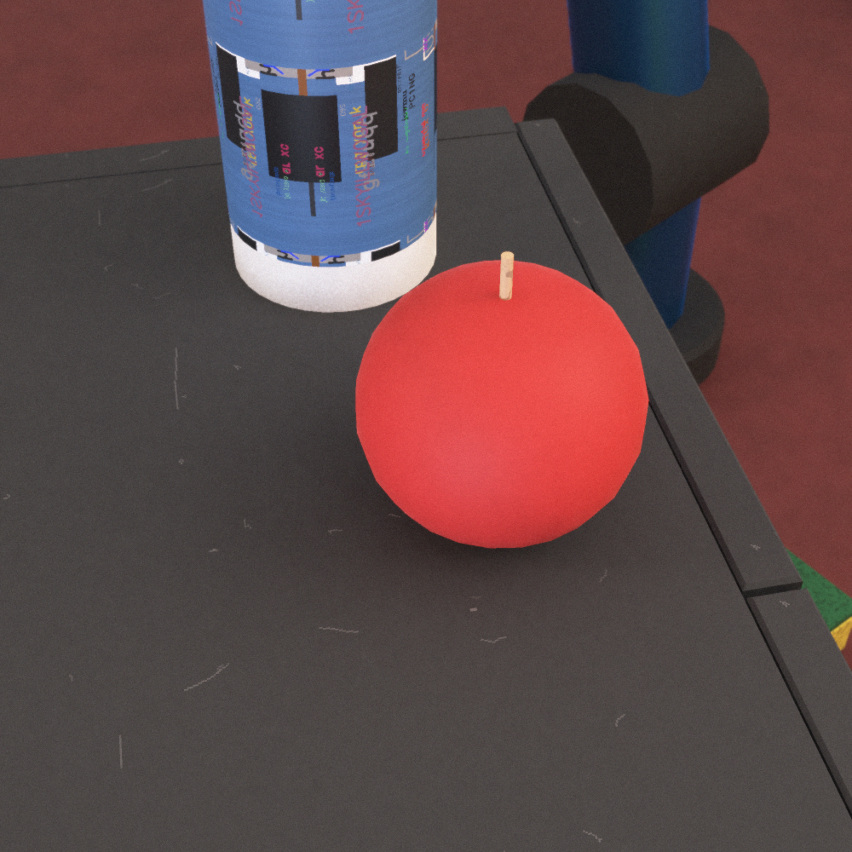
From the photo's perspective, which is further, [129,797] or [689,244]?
[689,244]

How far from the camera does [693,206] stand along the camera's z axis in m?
0.769

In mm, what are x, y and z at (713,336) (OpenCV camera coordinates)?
(177, -55, 821)

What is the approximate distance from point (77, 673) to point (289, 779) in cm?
5.2

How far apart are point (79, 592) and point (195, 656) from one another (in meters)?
0.032

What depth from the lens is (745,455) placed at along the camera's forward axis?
79.1 cm

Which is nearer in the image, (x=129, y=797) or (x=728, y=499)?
(x=129, y=797)

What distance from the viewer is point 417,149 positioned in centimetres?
34.0

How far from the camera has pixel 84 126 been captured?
3.521 feet

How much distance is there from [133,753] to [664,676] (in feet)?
0.351

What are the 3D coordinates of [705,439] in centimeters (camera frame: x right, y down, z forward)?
(6.8, 0.3, 32.3)

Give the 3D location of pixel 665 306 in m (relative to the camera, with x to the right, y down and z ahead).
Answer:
(0.145, -0.073, 0.808)

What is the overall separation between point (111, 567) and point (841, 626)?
1.529ft

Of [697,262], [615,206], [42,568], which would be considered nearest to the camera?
[42,568]

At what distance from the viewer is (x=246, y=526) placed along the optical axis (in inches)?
11.91

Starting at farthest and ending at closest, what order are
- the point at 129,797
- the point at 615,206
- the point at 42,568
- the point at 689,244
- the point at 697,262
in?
the point at 697,262, the point at 689,244, the point at 615,206, the point at 42,568, the point at 129,797

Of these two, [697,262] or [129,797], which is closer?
[129,797]

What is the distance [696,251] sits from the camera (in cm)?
94.4

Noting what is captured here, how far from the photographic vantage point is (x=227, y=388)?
0.337 m

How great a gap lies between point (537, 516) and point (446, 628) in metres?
0.033

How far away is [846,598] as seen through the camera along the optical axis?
66.6cm

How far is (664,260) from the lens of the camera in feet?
2.559
